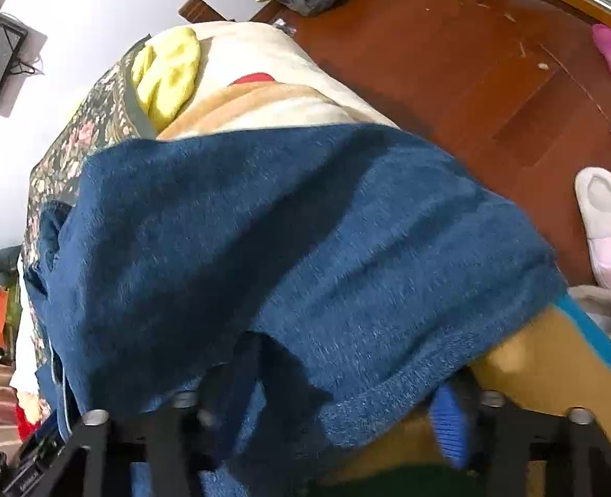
**The spot at (307, 256) and the spot at (496, 413): distance?
A) 8.1 centimeters
B) 15.5 centimeters
C) 4.2 centimeters
D) 2.2 centimeters**
A)

**Along the viewing direction, how far away is the spot at (404, 82)?
A) 46.3 centimeters
B) 125.1 centimeters
C) 205.7 centimeters
D) 76.1 centimeters**
D)

**Camera distance of the spot at (145, 13)?
A) 54.8 centimeters
B) 97.3 centimeters**
B)

**Measure the spot at (239, 168) to the spot at (145, 13), straight line.
A) 299.2 centimeters
B) 209.3 centimeters
C) 102.3 centimeters
D) 146.3 centimeters**
D)

**quick check: the spot at (398, 453) or the spot at (239, 168) closer to cam?
A) the spot at (239, 168)
B) the spot at (398, 453)**
B)

**I'd like to know which is nearer the camera: the spot at (307, 256) or the spot at (126, 67).
A) the spot at (307, 256)
B) the spot at (126, 67)**
A)

